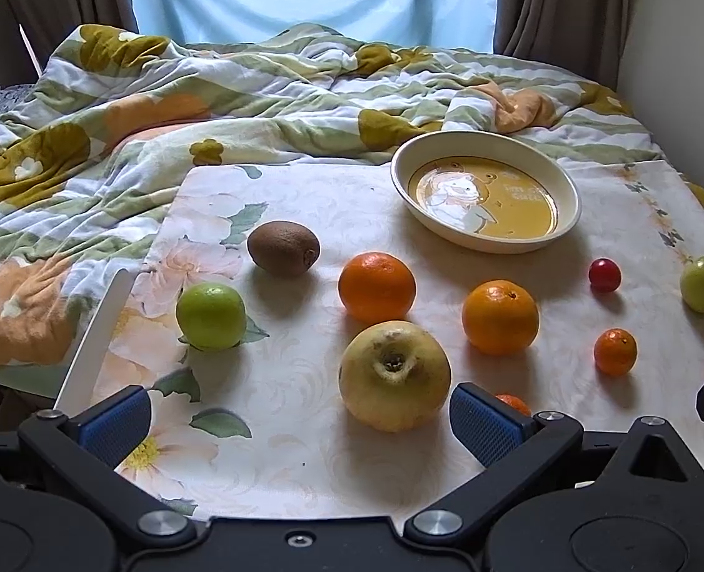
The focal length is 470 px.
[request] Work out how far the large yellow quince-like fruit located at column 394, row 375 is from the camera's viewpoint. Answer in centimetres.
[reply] Roughly 26.8 cm
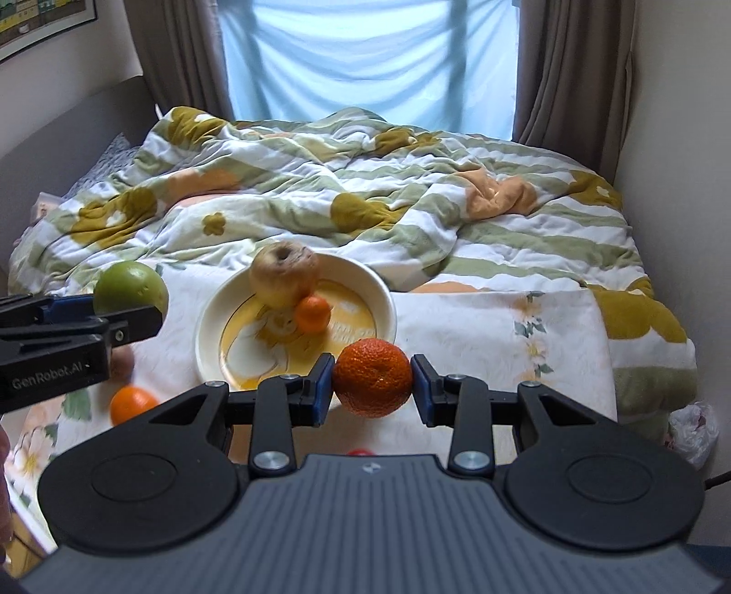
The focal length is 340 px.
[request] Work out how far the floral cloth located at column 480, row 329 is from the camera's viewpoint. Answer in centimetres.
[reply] Roughly 33.2 cm
